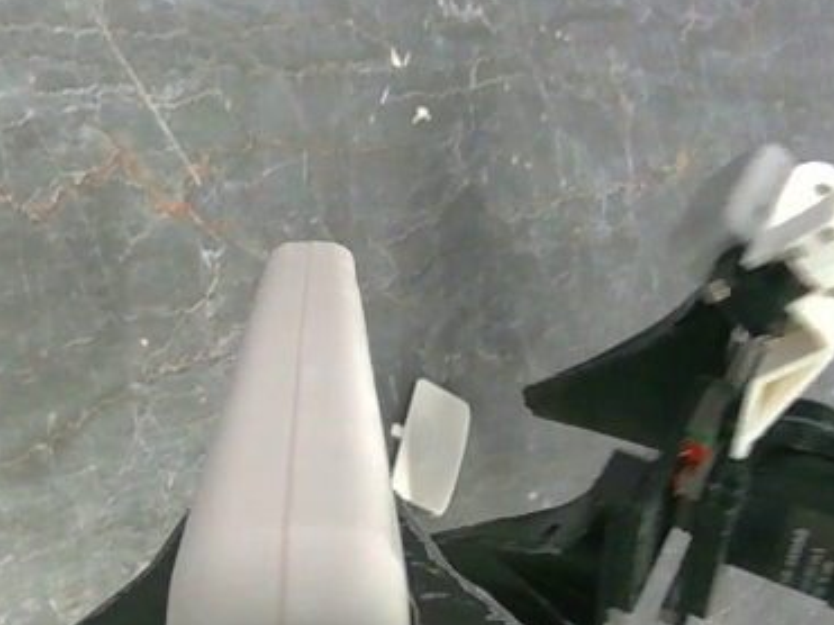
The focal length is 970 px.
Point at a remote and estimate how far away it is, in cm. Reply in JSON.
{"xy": [300, 383], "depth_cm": 10.7}
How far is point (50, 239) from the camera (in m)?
0.28
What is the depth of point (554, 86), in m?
0.47
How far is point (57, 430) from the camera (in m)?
0.28
